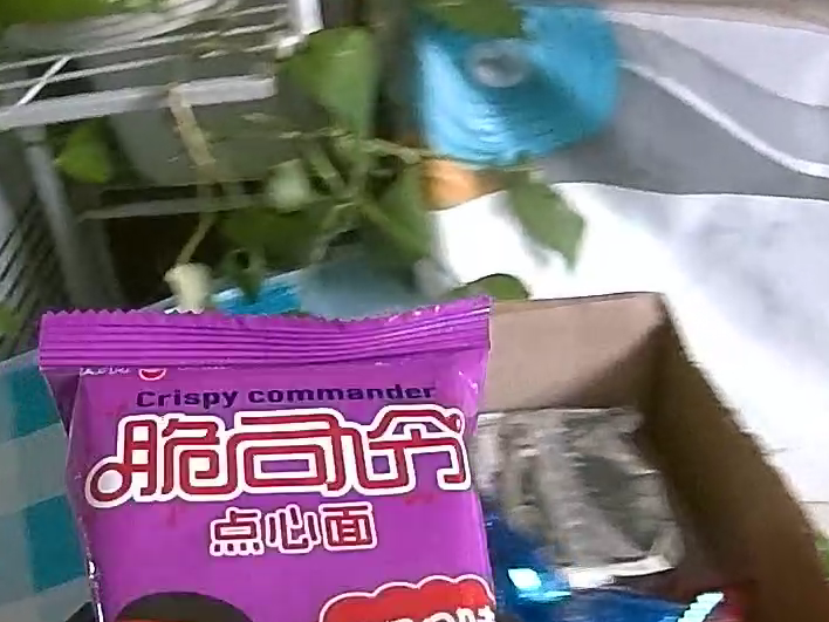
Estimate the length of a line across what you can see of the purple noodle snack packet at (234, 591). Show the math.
Real size ≈ 5.8 cm
Edge pixels: (93, 601), (492, 574)
Apparent size = √((492 − 93)² + (601 − 574)²) = 400 px
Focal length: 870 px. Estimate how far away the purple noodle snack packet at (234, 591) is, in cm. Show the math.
Depth = focal length × real size / apparent size = 870 × 5.8 / 400 = 12.6 cm
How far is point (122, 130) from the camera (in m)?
0.647
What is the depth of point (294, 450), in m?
0.131
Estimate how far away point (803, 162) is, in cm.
38.6
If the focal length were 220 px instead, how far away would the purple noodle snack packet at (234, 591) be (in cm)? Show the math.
Depth = focal length × real size / apparent size = 220 × 5.8 / 400 = 3.2 cm
